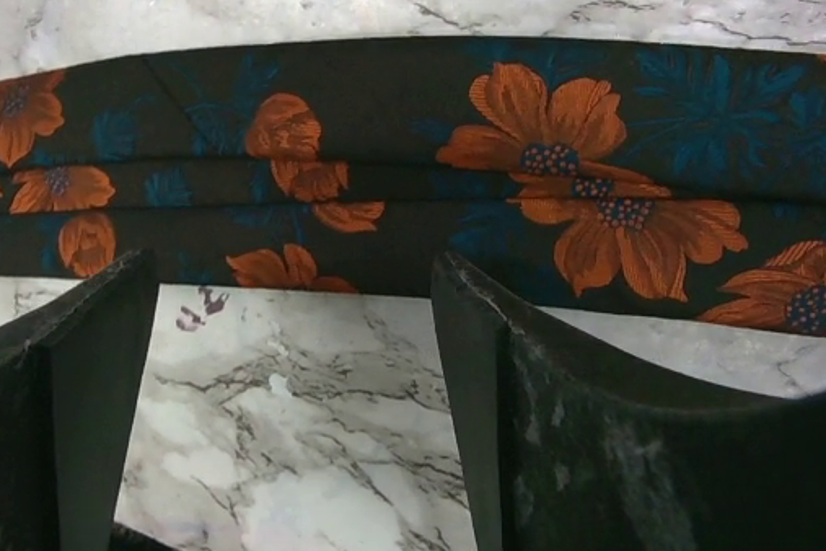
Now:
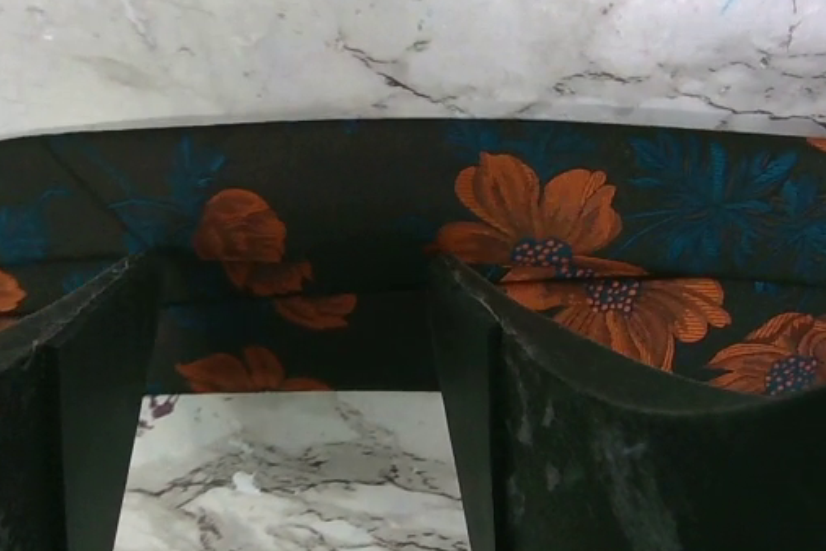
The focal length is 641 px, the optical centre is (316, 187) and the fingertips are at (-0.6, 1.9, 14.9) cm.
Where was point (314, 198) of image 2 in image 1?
[349, 105]
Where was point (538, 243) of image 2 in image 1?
[546, 148]
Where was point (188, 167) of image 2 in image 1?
[249, 76]
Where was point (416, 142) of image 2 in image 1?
[437, 56]
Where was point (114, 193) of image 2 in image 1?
[190, 98]
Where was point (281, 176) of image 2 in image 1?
[321, 84]
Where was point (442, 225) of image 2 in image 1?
[456, 128]
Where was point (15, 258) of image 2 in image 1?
[111, 155]
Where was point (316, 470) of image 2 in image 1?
[343, 378]
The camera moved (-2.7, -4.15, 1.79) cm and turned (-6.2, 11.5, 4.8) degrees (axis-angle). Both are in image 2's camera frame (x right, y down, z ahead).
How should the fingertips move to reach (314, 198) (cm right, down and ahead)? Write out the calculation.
In image 1: (349, 105)
Lens distortion: small
Without the rotation = (349, 105) rotated by (6.2, -11.5, -4.8) degrees = (209, 35)
Parallax in y = 35 - 198 = -163 px
Pixels from centre = 35 - 187 = -152 px
Depth = (focal length * move down - pixels from centre * move ahead) / parallax = (641 * (-4.15) - (-152) * 1.79) / (-163) = (-2660.15 - (-272.08)) / (-163) = -2388.07 / (-163) = 14.7 cm
Right of the camera = (x - centre x) * depth / focal length = (314 - 316) * 14.7 / 641 = 0.0 cm
Down from the camera = (y - centre y) * depth / focal length = (198 - 187) * 14.7 / 641 = 0.3 cm
From the fingertips = (right, down, depth) - fingertips = (0.0, 0.3, 14.7) - (-0.6, 1.9, 14.9) = (0.6, -1.6, -0.2) cm
Between the fingers? maybe
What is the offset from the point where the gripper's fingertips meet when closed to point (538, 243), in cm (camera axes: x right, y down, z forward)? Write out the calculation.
In image 1: (546, 148)
Lens distortion: small
Without the rotation = (546, 148) rotated by (6.2, -11.5, -4.8) degrees = (404, 68)
Parallax in y = 68 - 243 = -175 px
Pixels from centre = 68 - 187 = -119 px
Depth = (focal length * move down - pixels from centre * move ahead) / parallax = (641 * (-4.15) - (-119) * 1.79) / (-175) = (-2660.15 - (-213.01)) / (-175) = -2447.14 / (-175) = 14.0 cm
Right of the camera = (x - centre x) * depth / focal length = (538 - 316) * 14.0 / 641 = 4.8 cm
Down from the camera = (y - centre y) * depth / focal length = (243 - 187) * 14.0 / 641 = 1.2 cm
From the fingertips = (right, down, depth) - fingertips = (4.8, 1.2, 14.0) - (-0.6, 1.9, 14.9) = (5.4, -0.7, -0.9) cm
Between the fingers? no
